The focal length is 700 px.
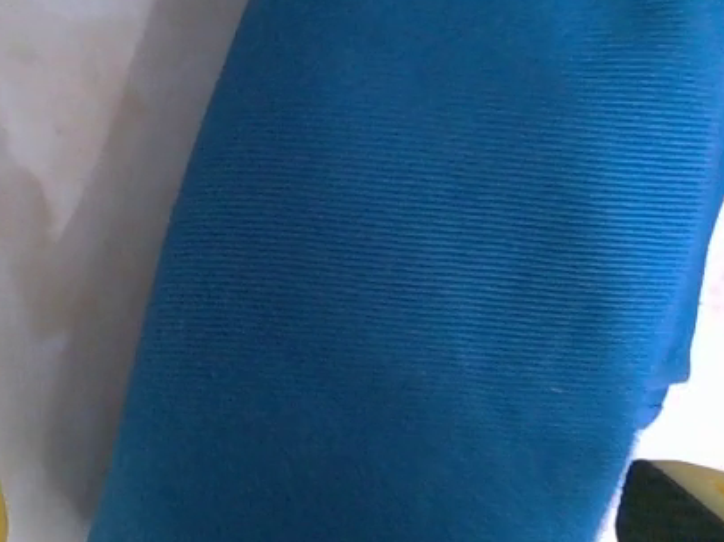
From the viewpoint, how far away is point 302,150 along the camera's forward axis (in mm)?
128

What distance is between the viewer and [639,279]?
13.0cm

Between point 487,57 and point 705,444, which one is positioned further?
point 705,444

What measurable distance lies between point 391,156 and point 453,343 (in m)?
0.036

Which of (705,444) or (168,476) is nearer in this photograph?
(168,476)

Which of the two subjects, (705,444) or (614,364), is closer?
(614,364)

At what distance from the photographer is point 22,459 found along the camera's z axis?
0.466ft

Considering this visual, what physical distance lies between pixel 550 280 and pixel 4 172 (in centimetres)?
10.2

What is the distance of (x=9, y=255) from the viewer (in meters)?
0.129

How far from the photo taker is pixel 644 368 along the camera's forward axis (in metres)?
0.133

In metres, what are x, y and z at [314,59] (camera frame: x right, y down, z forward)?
(-0.009, -0.040, 0.130)

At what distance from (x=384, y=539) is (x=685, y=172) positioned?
0.086 metres

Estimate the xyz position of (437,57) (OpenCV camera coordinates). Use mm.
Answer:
(14, -40, 131)

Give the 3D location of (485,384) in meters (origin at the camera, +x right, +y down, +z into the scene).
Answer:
(0.022, 0.020, 0.129)

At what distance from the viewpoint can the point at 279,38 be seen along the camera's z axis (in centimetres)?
13.3

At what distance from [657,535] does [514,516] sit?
43mm

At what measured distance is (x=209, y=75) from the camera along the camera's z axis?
5.91 inches

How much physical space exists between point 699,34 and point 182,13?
0.101 metres

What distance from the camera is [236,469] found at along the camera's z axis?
5.14 inches

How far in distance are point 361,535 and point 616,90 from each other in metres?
0.093

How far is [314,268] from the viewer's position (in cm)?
12.8
